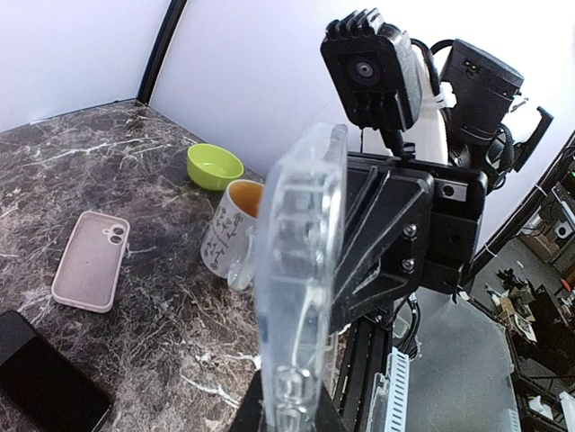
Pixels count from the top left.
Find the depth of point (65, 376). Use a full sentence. The z-distance from the camera to point (65, 376) is 214 millimetres.
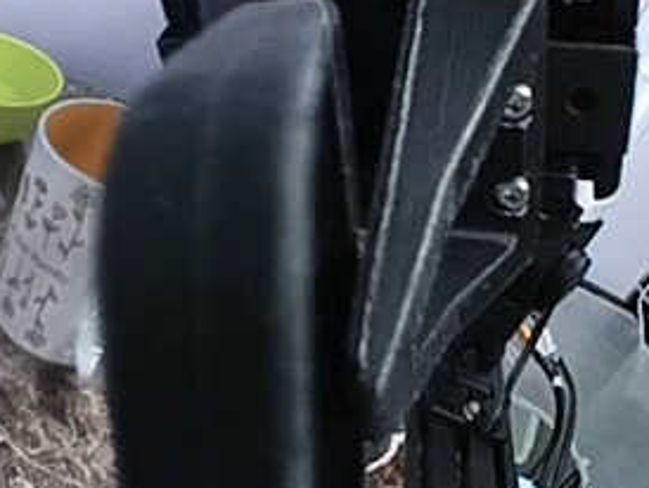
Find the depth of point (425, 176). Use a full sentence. The z-distance from the camera to point (425, 176) is 114 millimetres.
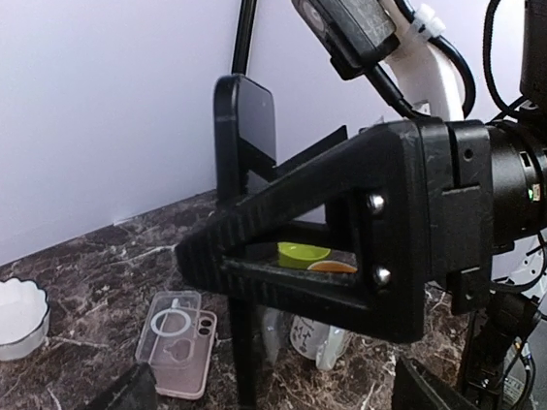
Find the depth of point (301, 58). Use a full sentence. The z-distance from the camera to point (301, 58) is 757 millimetres.
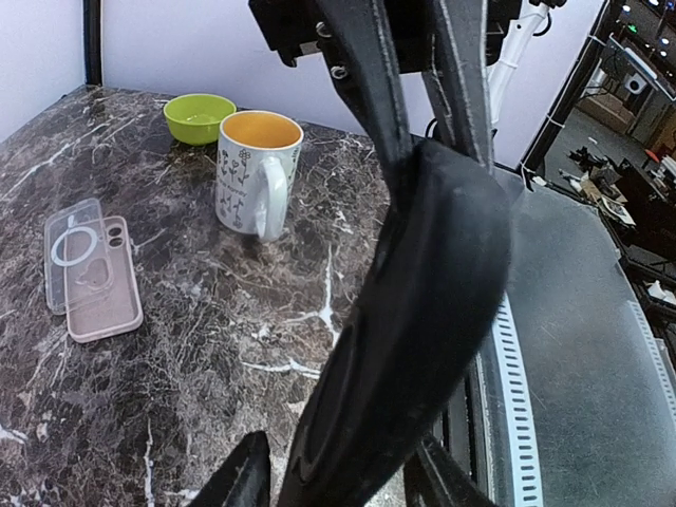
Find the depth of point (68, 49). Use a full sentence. The z-distance from the camera to point (68, 49) is 536 millimetres.
